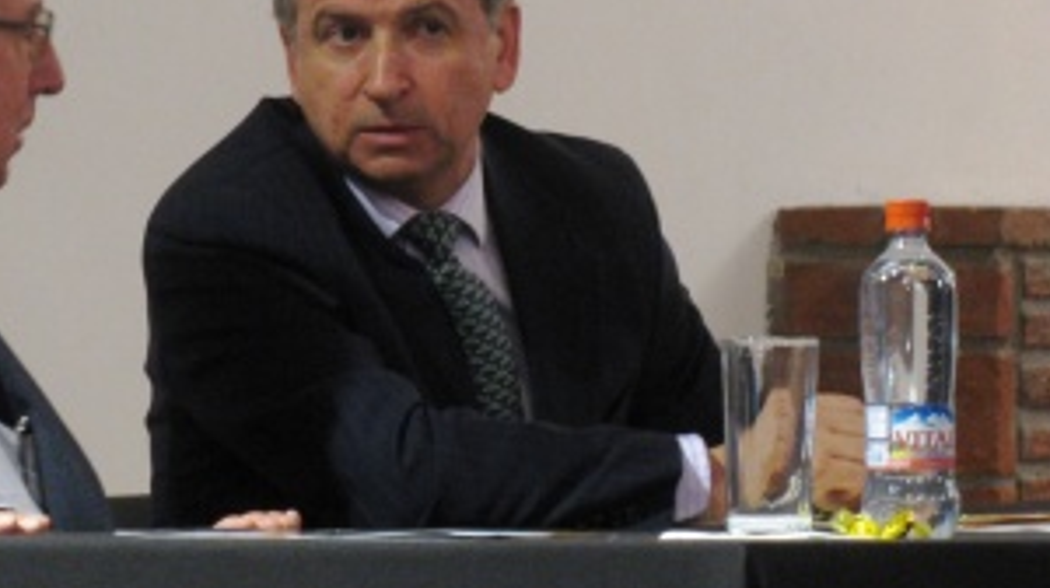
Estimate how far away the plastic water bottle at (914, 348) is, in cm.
479.7
